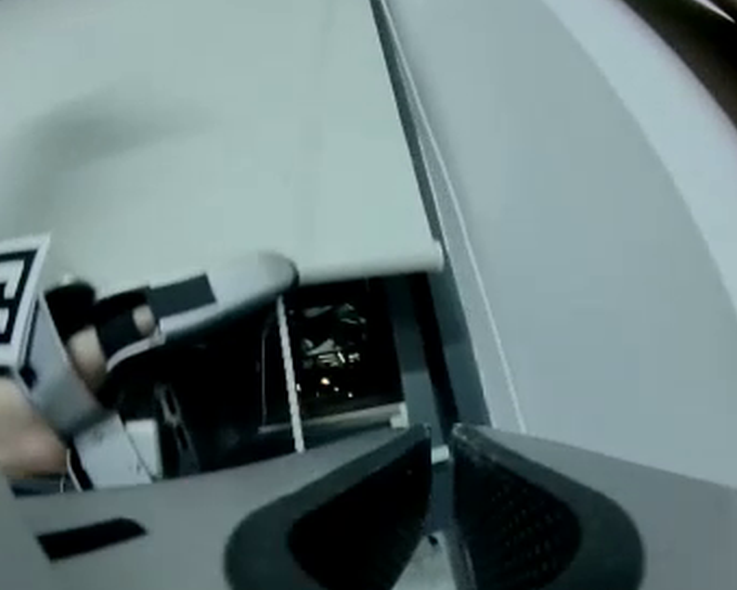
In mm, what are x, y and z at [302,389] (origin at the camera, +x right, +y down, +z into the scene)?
(-68, 95, 333)

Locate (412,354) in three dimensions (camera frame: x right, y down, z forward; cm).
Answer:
(4.3, 6.0, 32.4)

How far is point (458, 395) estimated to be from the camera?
28.8 centimetres

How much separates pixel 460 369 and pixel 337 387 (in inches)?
4.95

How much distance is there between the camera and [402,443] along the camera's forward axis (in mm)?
92

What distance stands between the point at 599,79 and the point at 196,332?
22.1 centimetres

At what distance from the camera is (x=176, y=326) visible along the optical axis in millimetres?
151

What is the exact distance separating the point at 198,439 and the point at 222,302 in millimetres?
84

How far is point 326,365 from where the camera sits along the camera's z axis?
0.338 m

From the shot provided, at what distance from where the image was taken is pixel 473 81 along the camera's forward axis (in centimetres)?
21.2

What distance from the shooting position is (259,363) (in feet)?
0.678

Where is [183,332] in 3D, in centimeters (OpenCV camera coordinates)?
(-8.9, 1.9, 15.3)

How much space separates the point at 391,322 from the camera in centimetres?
33.8

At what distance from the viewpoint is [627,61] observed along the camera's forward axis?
94 mm

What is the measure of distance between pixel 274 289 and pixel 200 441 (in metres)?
0.098

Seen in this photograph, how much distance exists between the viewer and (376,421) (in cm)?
31.1
